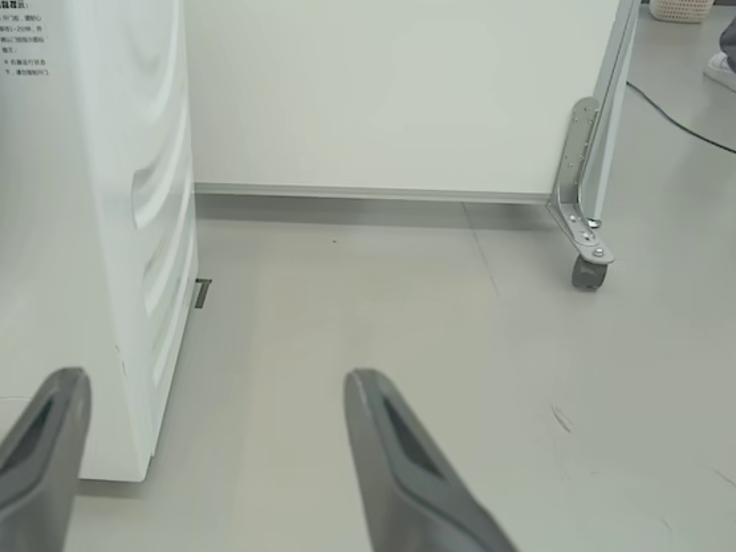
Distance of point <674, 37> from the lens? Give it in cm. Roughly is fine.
~253 cm
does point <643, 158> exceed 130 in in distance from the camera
nope
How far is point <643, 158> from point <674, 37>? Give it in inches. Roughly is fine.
~48 in
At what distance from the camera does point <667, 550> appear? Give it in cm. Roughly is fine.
~64 cm
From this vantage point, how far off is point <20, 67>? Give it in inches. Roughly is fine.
~16 in
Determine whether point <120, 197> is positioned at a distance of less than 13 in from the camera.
nope
